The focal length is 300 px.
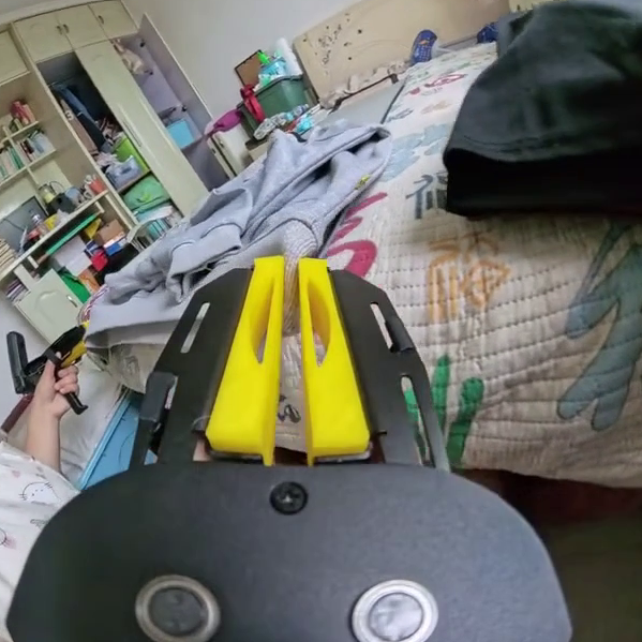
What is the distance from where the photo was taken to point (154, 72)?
2.757 metres

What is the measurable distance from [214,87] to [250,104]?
2.954 feet

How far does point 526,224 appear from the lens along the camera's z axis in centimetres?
23.8

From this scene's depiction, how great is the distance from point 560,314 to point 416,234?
171mm

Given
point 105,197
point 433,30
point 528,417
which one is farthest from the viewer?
point 105,197

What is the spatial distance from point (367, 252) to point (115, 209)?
134.85 inches

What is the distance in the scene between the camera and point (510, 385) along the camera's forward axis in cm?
22.0

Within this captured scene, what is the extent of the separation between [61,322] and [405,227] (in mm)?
3336

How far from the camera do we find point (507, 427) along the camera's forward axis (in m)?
0.230

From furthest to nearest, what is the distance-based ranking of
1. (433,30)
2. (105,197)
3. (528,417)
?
(105,197)
(433,30)
(528,417)

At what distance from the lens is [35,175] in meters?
2.229

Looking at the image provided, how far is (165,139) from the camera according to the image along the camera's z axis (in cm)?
300.6

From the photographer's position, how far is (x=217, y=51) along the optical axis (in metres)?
2.520

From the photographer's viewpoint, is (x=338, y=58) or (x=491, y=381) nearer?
(x=491, y=381)

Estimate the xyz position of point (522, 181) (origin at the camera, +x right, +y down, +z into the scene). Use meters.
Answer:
(0.172, -0.107, 0.204)

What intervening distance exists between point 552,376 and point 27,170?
13.963ft

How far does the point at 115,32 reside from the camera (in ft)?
6.738

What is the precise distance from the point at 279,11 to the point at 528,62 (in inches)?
138.47

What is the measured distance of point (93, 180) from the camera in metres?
2.436

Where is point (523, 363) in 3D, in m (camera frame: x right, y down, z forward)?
(0.160, 0.039, 0.213)

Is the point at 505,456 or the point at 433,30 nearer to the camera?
the point at 505,456

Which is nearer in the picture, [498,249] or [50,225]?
[498,249]

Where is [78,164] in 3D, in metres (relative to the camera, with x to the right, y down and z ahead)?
(-2.715, -1.645, 2.386)
